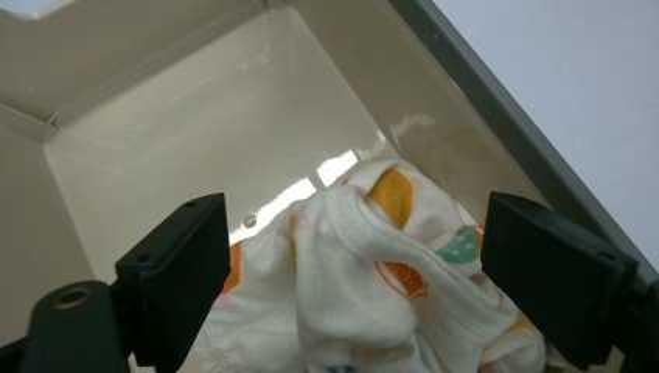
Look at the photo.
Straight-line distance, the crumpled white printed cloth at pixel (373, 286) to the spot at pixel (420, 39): 3.3 inches.
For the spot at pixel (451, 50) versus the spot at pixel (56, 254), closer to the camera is the spot at pixel (451, 50).
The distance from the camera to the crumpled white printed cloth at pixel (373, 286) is 3.9 inches.
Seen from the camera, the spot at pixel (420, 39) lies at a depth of 4.5 inches.
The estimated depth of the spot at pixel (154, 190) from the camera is 7.4 inches.
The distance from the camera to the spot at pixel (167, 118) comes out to 7.7 inches.
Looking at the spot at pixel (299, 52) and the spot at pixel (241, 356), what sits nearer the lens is the spot at pixel (241, 356).
